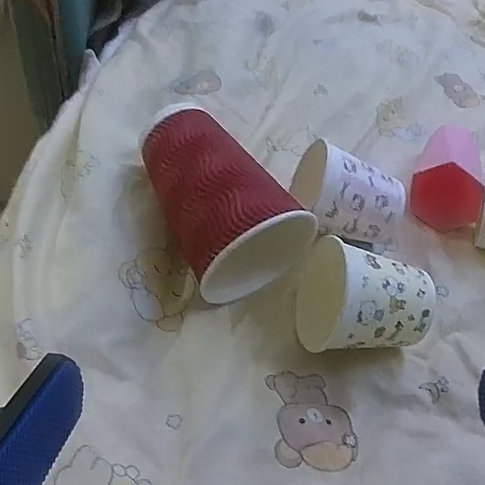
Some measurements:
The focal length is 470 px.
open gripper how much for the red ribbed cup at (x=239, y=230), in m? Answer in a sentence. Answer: Measured across, the red ribbed cup at (x=239, y=230) comes to 0.073 metres.
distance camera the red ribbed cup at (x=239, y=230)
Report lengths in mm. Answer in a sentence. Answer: The red ribbed cup at (x=239, y=230) sits 263 millimetres from the camera.
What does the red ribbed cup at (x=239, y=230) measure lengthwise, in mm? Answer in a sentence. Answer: The actual length of the red ribbed cup at (x=239, y=230) is close to 134 millimetres.
